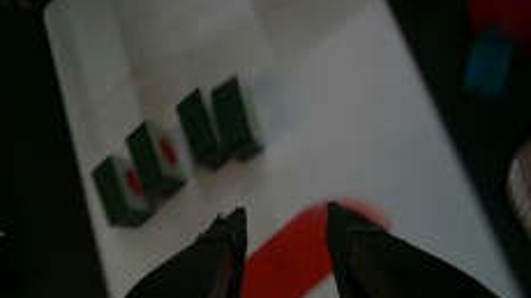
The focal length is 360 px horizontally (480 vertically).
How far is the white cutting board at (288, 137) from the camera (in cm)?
27.8
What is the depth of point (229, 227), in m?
0.122
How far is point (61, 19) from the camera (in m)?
0.348
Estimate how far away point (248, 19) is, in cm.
29.3
